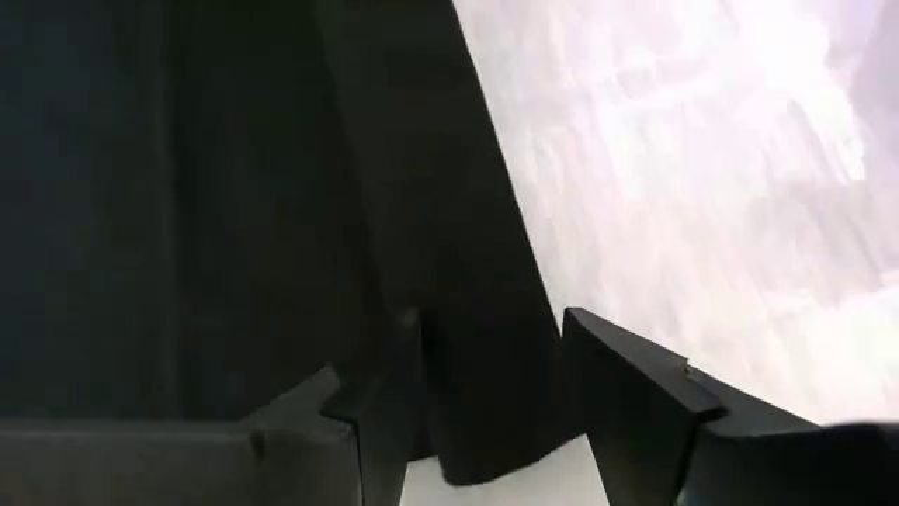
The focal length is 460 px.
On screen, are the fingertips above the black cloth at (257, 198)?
No.
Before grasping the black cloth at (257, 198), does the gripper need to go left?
yes
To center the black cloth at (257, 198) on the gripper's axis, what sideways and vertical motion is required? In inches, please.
The gripper should go 2.9 in left and 0.9 in up.
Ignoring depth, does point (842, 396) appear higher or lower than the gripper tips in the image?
Point (842, 396) is lower in the image.
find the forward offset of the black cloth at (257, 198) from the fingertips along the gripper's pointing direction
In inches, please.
Around 1.8 in forward.
